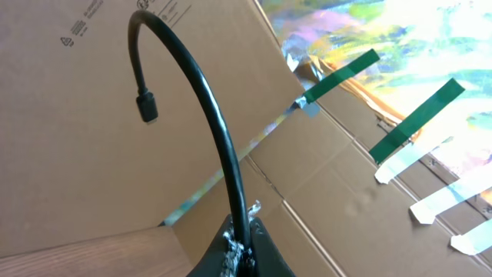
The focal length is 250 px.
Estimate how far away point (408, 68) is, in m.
0.795
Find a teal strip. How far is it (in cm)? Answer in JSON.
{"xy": [448, 92], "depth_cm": 73.7}
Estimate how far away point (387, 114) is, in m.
0.794
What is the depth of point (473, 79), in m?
0.717
